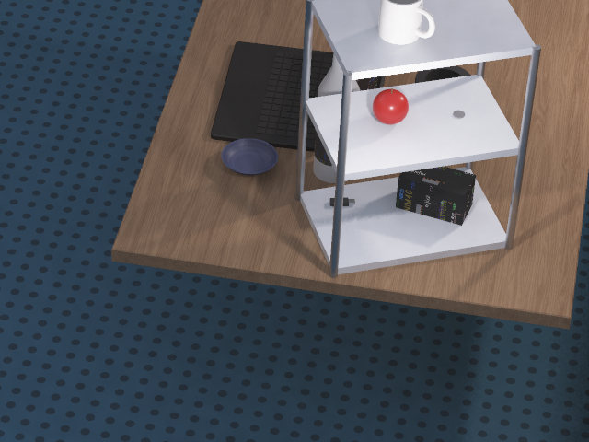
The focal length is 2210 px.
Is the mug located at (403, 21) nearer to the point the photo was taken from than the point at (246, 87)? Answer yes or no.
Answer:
Yes.
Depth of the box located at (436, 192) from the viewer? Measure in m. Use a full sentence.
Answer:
The box located at (436, 192) appears at a camera distance of 3.95 meters.
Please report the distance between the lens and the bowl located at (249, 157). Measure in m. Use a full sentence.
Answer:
The camera is separated from the bowl located at (249, 157) by 4.12 meters.
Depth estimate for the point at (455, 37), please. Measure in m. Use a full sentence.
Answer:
The range from the camera to the point at (455, 37) is 3.68 meters.
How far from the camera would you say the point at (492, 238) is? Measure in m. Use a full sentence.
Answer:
The point at (492, 238) appears at a camera distance of 3.95 meters.
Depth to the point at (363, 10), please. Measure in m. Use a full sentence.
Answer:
Looking through the camera, the point at (363, 10) is about 3.73 meters away.
